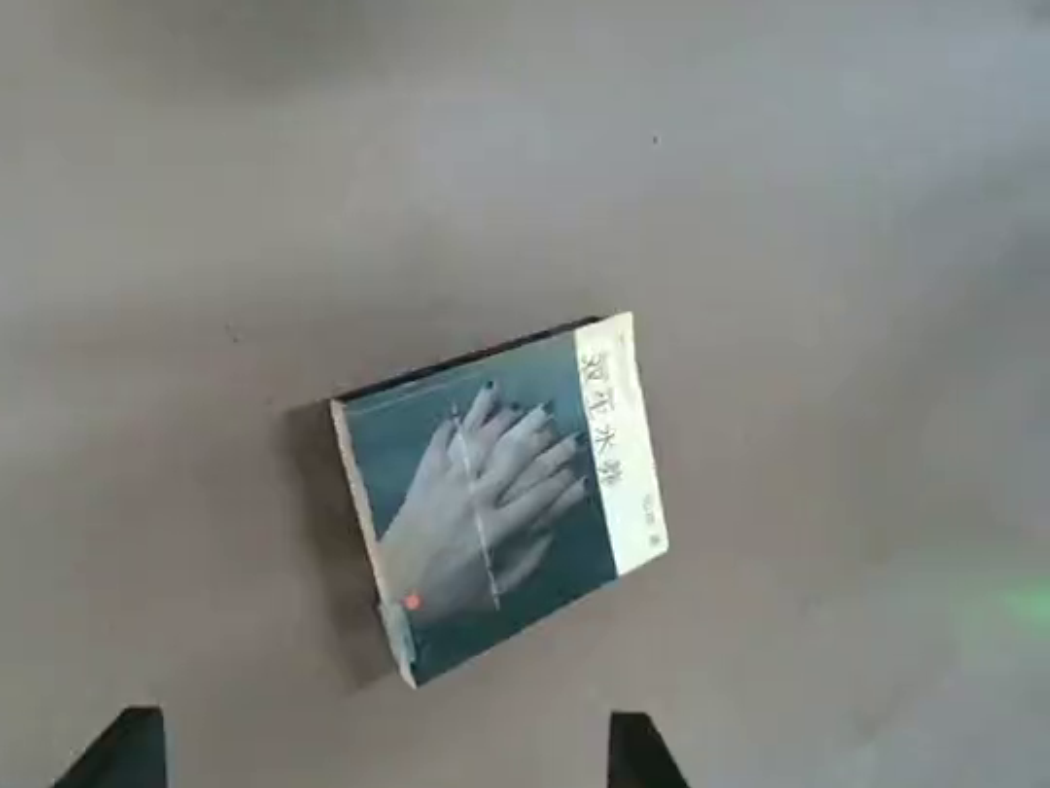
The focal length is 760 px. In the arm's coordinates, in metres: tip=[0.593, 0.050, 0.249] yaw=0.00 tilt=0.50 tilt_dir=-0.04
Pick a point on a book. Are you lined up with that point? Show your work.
Book: at (502, 467)
Spot straight below the gripper: (181, 516)
Gap right in the image: about 0.176 m
Gap up in the image: about 0.015 m
Image right, in the arm's axes = (cos(yaw), sin(yaw)) = (cos(0.00), sin(0.00)) = (1.000, 0.000)
Image up, in the arm's axes = (-sin(yaw), cos(yaw)) = (0.000, 1.000)
Move = gap right * image right + gap up * image up = 0.176 * (1.000, 0.000) + 0.015 * (0.000, 1.000) = (0.176, 0.015) m
Goal = tip + move = (0.593, 0.050) + (0.176, 0.015) = (0.769, 0.065) m
Distance to move = sqrt(0.176^2 + 0.015^2) = 0.177 m
Lined up (within 0.02 m)? 0.177 >= 0.02, so no
